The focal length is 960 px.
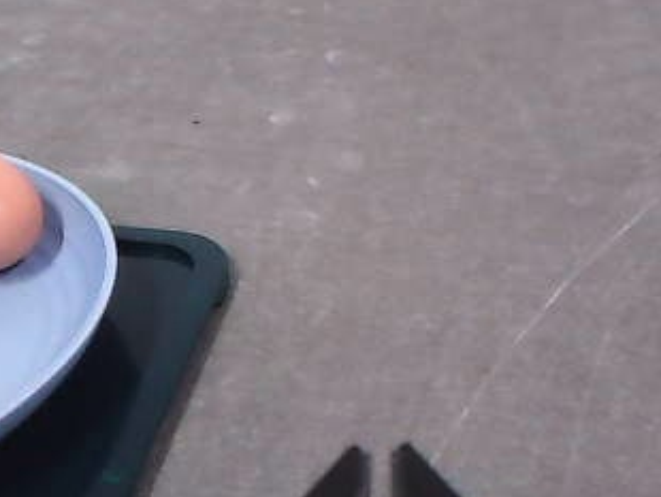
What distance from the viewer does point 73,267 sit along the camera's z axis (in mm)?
335

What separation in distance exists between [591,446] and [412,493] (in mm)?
200

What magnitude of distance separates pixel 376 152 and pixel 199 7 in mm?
209

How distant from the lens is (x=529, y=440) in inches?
11.52

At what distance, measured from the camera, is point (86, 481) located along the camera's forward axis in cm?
27.4

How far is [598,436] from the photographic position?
29.5cm

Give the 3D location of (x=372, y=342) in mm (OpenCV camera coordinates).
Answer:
(14, 32, 330)

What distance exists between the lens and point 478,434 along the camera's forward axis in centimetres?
29.5

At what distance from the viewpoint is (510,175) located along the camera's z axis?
1.406 ft

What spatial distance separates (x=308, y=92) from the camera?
1.632 ft

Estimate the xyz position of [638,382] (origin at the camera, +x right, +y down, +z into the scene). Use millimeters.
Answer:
(102, 44, 315)

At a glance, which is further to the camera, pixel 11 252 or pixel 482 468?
pixel 11 252

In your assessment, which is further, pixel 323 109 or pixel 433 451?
pixel 323 109

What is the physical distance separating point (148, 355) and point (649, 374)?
0.545ft

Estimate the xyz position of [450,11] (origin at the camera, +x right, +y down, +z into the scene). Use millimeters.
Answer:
(76, -149, 601)

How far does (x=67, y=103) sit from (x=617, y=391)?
0.302 m

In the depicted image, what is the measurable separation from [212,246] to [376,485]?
260mm

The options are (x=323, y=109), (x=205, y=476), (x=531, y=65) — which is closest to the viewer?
(x=205, y=476)

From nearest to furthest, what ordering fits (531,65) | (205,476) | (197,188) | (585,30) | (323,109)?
(205,476), (197,188), (323,109), (531,65), (585,30)

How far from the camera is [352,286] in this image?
357 mm

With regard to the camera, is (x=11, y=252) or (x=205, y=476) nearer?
(x=205, y=476)

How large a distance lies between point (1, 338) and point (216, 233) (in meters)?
0.097

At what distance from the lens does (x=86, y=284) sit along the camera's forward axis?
322 mm
